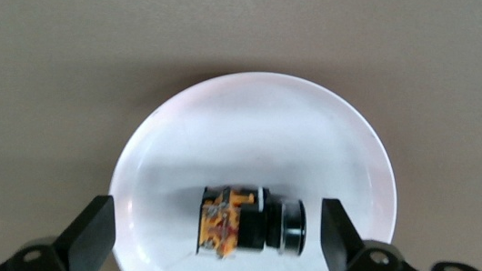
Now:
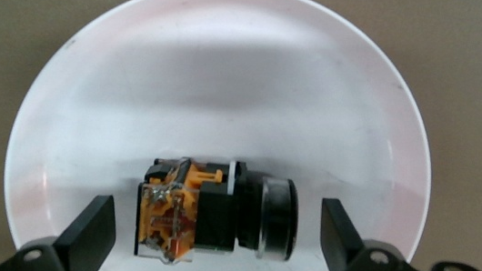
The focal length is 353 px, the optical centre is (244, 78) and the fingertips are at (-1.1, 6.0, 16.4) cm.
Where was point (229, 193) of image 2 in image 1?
[260, 210]
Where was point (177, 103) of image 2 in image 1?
[221, 148]
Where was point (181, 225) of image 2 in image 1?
[228, 232]
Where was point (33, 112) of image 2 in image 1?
[128, 157]
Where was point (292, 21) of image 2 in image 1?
[298, 92]
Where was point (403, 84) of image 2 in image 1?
[374, 134]
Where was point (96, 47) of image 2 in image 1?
[168, 115]
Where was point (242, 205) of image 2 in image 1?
[268, 218]
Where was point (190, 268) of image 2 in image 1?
[232, 263]
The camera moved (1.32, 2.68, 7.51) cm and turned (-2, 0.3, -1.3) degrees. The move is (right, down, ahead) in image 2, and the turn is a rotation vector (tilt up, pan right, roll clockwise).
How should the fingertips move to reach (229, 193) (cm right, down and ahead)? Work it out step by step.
Match in image 1: (260, 210)
Lens distortion: small
Corrected for the turn = (260, 210) rotated by (2, -0.3, 1.3) degrees = (255, 196)
Shift in x = 255 − 229 = 26 px
Pixels from centre = 255 − 244 = 11 px
Depth = (focal length × move right − pixels from centre × move ahead) / shift = (353 × 1.32 − 11 × 7.51) / 26 = (465.96 − 82.61) / 26 = 383.35 / 26 = 14.7 cm
Right of the camera = (x − centre x) × depth / focal length = (229 − 244) × 14.7 / 353 = -0.6 cm
Down from the camera = (y − centre y) × depth / focal length = (193 − 78) × 14.7 / 353 = 4.8 cm
Offset = (right, down, depth) − fingertips = (-0.6, 4.8, 14.7) − (-1.1, 6.0, 16.4) = (0.5, -1.2, -1.7) cm
Between the fingers? maybe
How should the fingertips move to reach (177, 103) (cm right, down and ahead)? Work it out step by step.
Match in image 1: (221, 148)
Lens distortion: small
Corrected for the turn = (221, 148) rotated by (2, -0.3, 1.3) degrees = (218, 135)
Shift in x = 218 − 177 = 41 px
Pixels from centre = 218 − 244 = -26 px
Depth = (focal length × move right − pixels from centre × move ahead) / shift = (353 × 1.32 − (-26) × 7.51) / 41 = (465.96 − (-195.26)) / 41 = 661.22 / 41 = 16.1 cm
Right of the camera = (x − centre x) × depth / focal length = (177 − 244) × 16.1 / 353 = -3.1 cm
Down from the camera = (y − centre y) × depth / focal length = (103 − 78) × 16.1 / 353 = 1.1 cm
Offset = (right, down, depth) − fingertips = (-3.1, 1.1, 16.1) − (-1.1, 6.0, 16.4) = (-2.0, -4.9, -0.3) cm
Between the fingers? no
